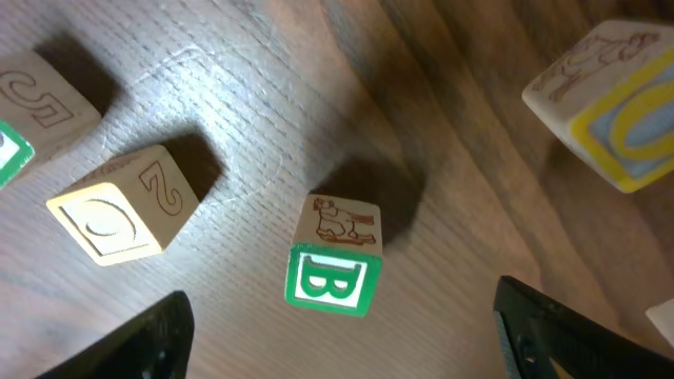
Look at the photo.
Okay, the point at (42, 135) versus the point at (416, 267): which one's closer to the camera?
The point at (42, 135)
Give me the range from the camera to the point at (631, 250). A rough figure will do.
5 inches
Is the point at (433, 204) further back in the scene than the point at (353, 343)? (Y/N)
N
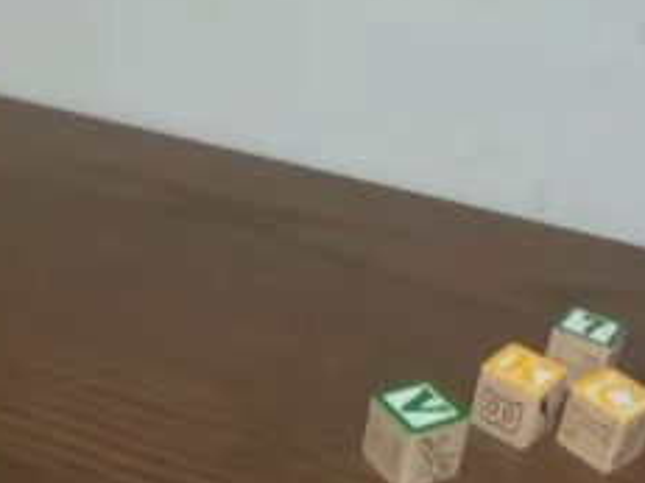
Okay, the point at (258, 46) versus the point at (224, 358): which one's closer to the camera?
The point at (224, 358)
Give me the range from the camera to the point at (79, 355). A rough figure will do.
16 inches
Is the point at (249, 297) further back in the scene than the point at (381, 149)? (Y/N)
N
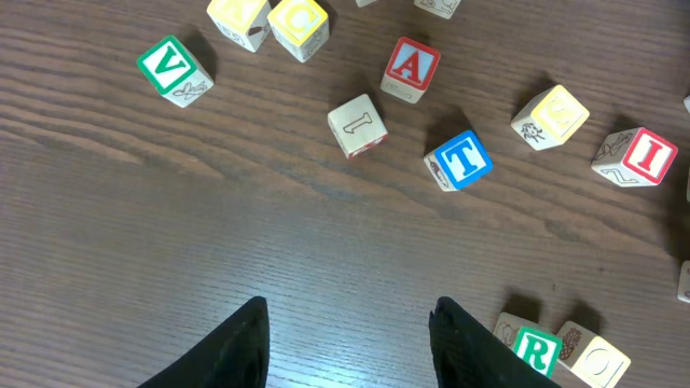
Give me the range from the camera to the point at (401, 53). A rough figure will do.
9 inches
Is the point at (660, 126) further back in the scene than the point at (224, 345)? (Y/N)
Y
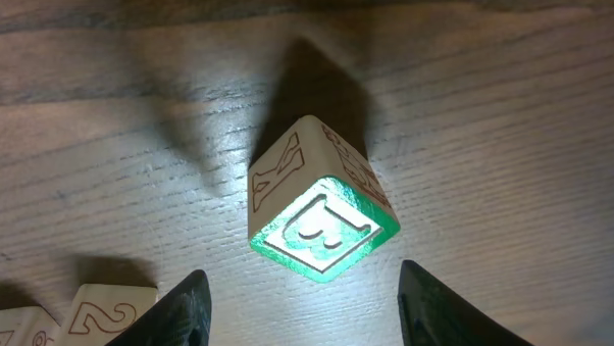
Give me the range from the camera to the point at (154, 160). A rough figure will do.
4 inches
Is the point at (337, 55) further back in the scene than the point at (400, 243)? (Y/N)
N
